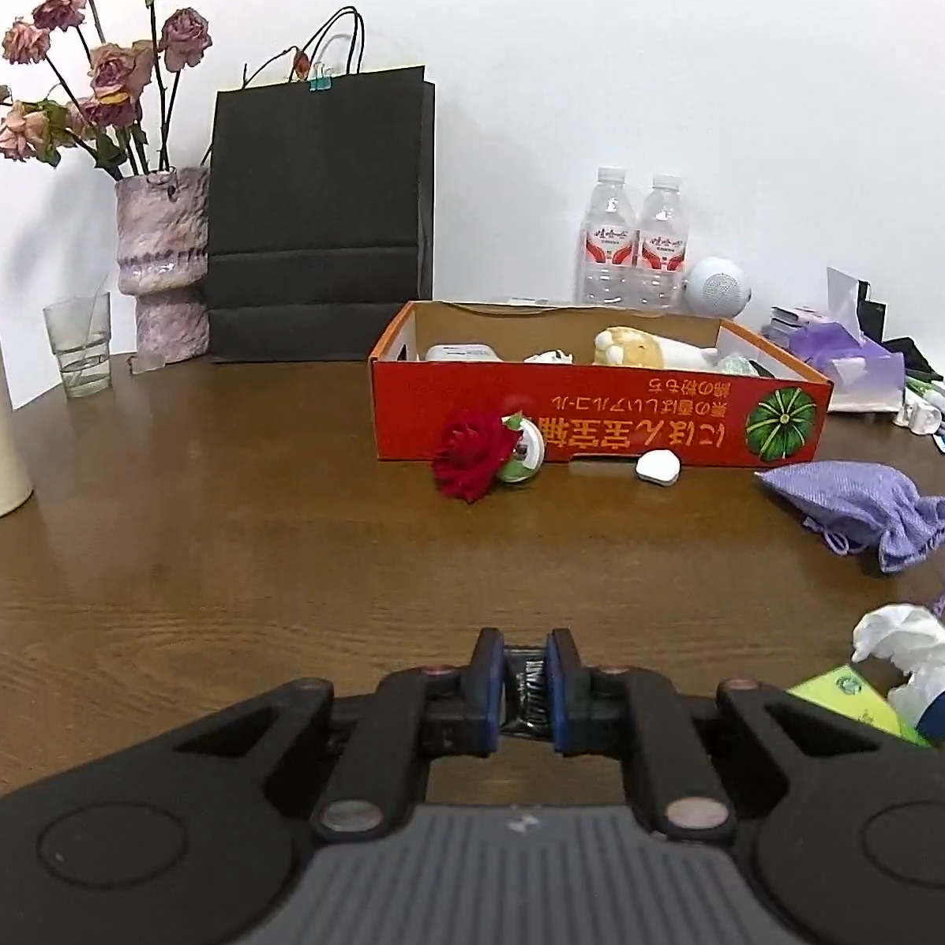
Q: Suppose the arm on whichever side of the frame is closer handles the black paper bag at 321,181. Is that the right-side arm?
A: No
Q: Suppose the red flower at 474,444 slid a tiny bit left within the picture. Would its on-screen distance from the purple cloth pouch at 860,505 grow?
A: Yes
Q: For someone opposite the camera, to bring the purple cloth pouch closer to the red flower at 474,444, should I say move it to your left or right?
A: Right
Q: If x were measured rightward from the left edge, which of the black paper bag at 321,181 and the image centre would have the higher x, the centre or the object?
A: The centre
